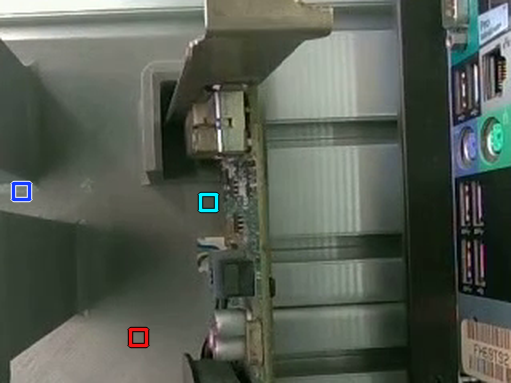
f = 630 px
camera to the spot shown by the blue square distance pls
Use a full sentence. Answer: The spot shown by the blue square sits 20.6 cm from the camera.
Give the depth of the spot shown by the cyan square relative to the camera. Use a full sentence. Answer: In this image, the depth of the spot shown by the cyan square is roughly 21.5 cm.
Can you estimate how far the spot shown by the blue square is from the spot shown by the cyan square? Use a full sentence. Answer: The distance separating the spot shown by the cyan square and the spot shown by the blue square is roughly 6.3 cm.
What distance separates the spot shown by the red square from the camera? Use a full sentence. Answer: In this image, the depth of the spot shown by the red square is roughly 20.8 cm.
